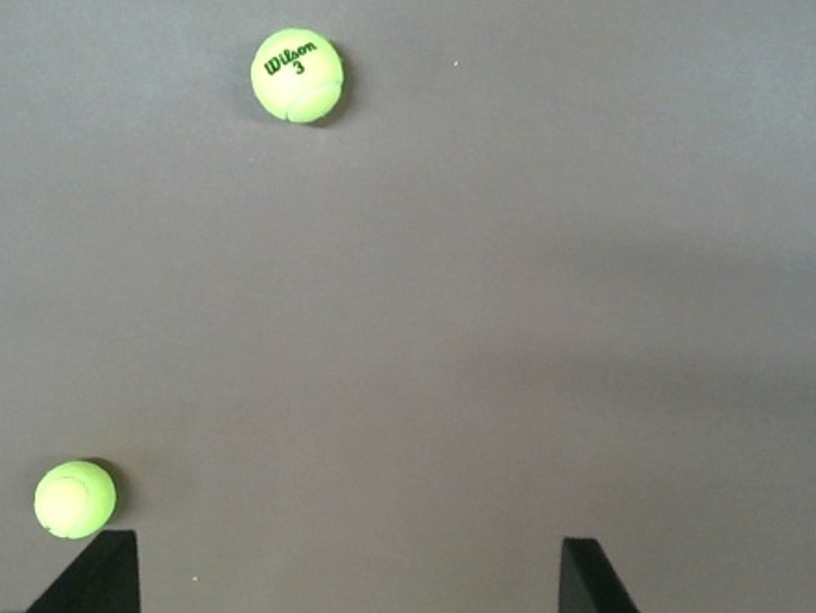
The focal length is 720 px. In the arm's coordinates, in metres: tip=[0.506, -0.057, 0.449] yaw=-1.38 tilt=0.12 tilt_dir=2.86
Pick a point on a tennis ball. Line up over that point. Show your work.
Tennis ball: at (298, 72)
Going straight down, the gripper lands at: (412, 276)
Error right in the image ≈ -0.079 m
Error up in the image ≈ 0.160 m
Image right, in the arm's axes = (cos(yaw), sin(yaw)) = (cos(-1.38), sin(-1.38)) = (0.190, -0.982)
Image up, in the arm's axes = (-sin(yaw), cos(yaw)) = (0.982, 0.190)
Move = error right × image right + error up × image up = -0.079 × (0.190, -0.982) + 0.160 × (0.982, 0.190) = (0.142, 0.108) m
Target = tip + move = (0.506, -0.057) + (0.142, 0.108) = (0.648, 0.051) m
Distance to move = √(0.142² + 0.108²) = 0.178 m
Lined up before moving (within 0.02 m)? 0.178 ≥ 0.02, so no
